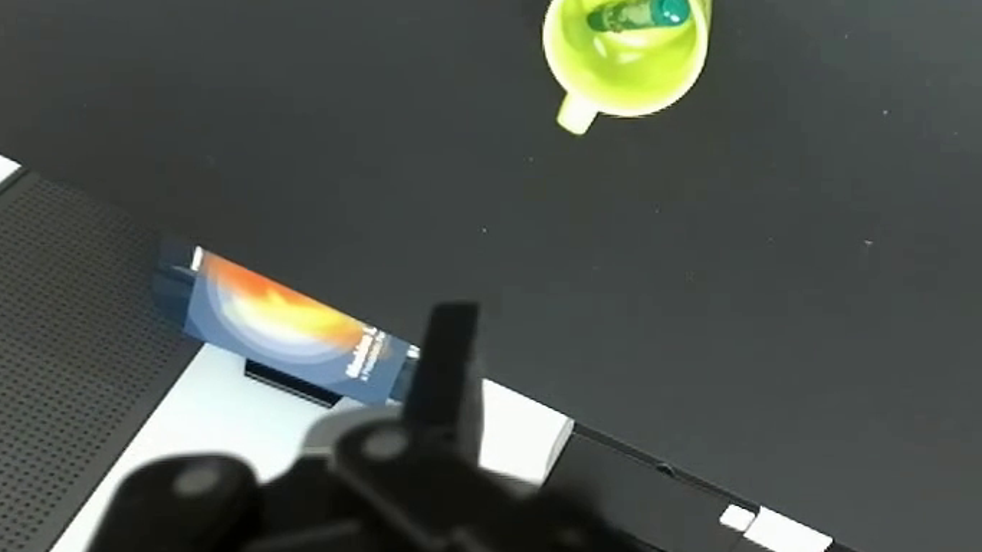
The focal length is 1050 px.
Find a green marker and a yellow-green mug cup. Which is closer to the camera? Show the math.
Green marker: pixel (662, 9), depth ≈ 52.8 cm
Yellow-green mug cup: pixel (623, 74), depth ≈ 59.1 cm
Comparison: 52.8 < 59.1
Closer to the camera: green marker
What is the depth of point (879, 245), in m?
0.705
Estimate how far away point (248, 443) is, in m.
1.209
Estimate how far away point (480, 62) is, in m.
0.680
